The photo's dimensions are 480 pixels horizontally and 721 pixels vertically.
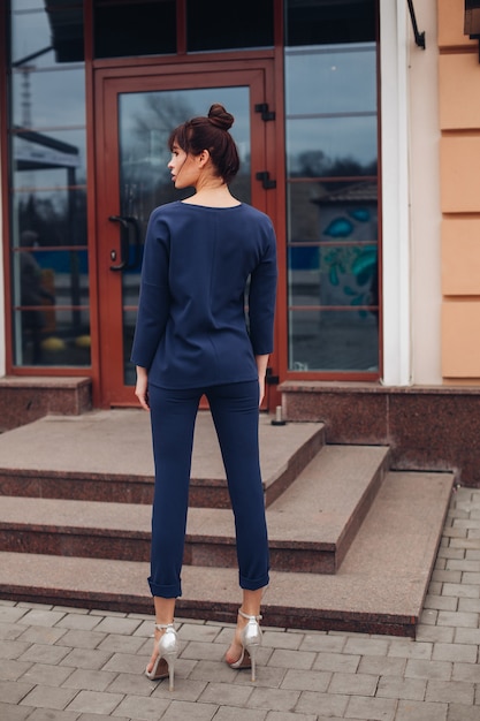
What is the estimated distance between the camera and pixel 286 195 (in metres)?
7.52

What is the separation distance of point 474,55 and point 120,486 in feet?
11.5

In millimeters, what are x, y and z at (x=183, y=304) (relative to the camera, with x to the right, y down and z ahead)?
(-194, -192, 3777)

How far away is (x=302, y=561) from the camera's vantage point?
4.93 m

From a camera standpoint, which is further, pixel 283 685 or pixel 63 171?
pixel 63 171

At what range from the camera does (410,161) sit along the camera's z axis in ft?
23.1

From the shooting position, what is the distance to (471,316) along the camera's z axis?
698 cm

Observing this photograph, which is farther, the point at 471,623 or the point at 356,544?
the point at 356,544

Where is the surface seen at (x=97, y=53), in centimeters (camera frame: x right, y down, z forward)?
(-101, -216, 775)

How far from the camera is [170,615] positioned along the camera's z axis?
3896 mm

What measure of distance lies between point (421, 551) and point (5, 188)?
4.26 m

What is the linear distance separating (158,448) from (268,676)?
3.04ft

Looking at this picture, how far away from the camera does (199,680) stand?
12.9 ft

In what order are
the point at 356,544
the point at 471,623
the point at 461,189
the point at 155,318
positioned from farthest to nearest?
the point at 461,189 → the point at 356,544 → the point at 471,623 → the point at 155,318

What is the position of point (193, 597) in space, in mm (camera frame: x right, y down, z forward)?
(-193, 990, 4605)

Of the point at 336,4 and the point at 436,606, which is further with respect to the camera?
the point at 336,4

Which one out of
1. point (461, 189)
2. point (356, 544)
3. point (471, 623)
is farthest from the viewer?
point (461, 189)

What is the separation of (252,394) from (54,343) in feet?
14.1

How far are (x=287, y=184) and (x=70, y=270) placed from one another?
168 centimetres

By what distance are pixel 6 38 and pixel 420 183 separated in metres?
3.20

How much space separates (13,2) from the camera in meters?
7.92

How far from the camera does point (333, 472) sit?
251 inches

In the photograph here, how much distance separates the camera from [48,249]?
312 inches
